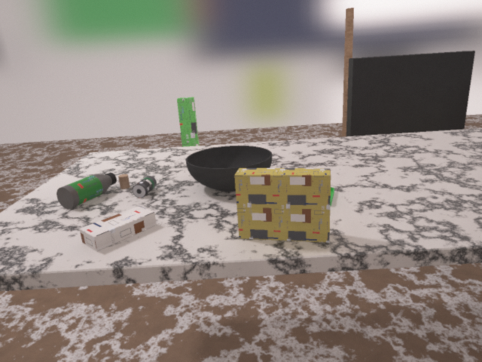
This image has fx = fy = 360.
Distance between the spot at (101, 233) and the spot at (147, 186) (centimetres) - 23.4 cm
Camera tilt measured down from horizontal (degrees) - 19 deg
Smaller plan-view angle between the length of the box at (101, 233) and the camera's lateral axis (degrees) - 48 deg
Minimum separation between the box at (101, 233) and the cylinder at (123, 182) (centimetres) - 19.8 cm
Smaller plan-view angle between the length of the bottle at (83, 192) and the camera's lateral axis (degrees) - 64 deg
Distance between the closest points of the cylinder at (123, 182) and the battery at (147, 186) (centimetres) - 4.3 cm
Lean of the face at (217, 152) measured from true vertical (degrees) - 9 deg
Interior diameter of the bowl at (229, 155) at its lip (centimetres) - 19.1 cm
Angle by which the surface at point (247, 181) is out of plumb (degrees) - 0 deg
